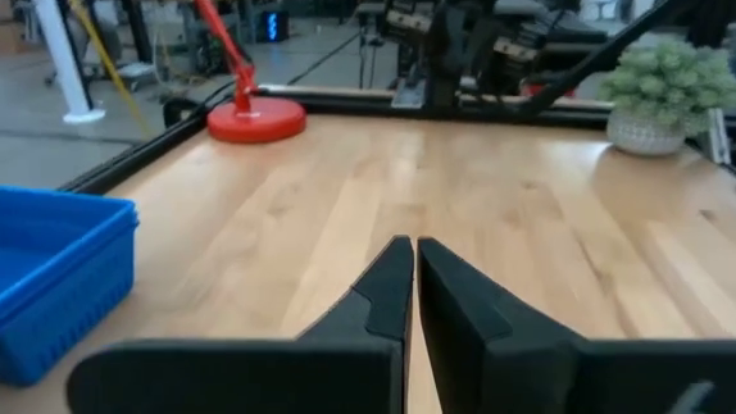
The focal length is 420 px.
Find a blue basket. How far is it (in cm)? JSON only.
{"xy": [45, 240], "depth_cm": 31.0}
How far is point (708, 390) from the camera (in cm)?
3.6
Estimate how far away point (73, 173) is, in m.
2.32
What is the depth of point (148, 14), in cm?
367.8
